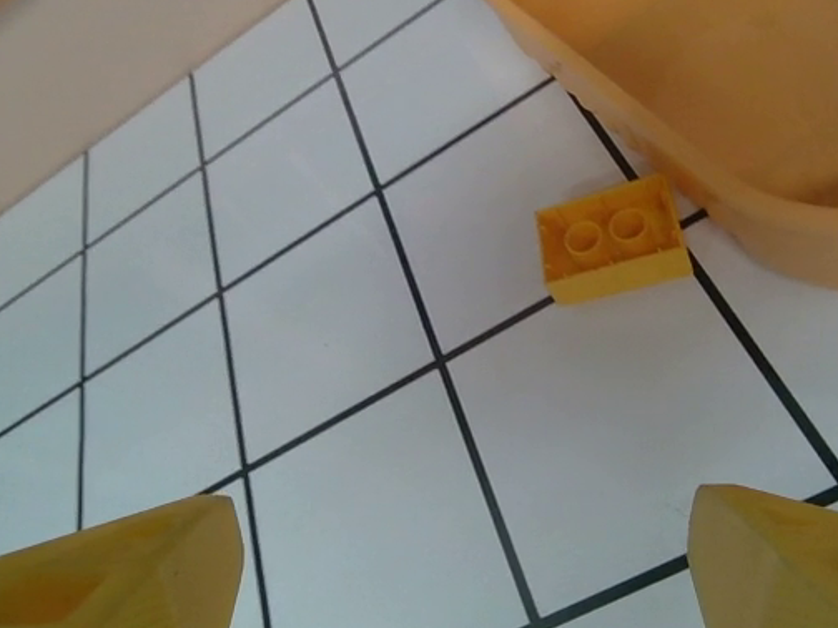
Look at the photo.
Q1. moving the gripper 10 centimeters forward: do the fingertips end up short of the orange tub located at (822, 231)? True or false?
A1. False

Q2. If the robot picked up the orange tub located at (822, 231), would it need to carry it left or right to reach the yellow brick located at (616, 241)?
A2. Left

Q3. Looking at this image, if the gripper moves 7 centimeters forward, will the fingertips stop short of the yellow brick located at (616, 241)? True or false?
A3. True

